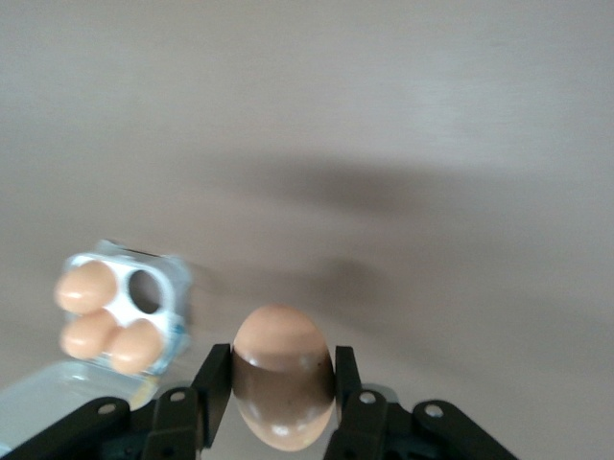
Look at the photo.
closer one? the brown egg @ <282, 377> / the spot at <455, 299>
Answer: The brown egg @ <282, 377>.
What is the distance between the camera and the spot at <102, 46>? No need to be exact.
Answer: 30 centimetres.
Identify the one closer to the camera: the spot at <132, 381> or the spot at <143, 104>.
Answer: The spot at <143, 104>.
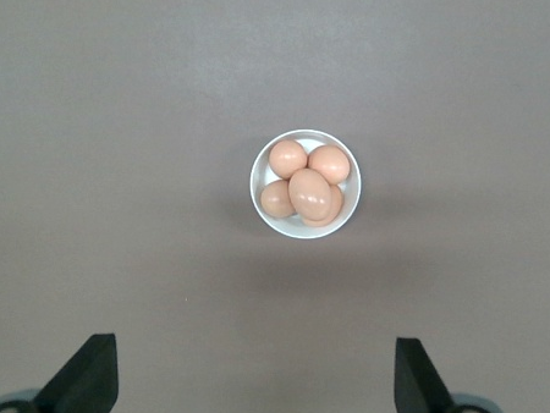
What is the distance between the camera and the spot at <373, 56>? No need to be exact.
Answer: 52 centimetres.
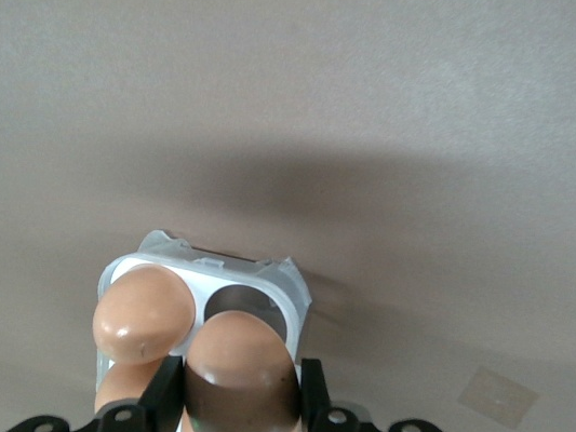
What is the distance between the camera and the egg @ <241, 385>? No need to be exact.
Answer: 13 centimetres.
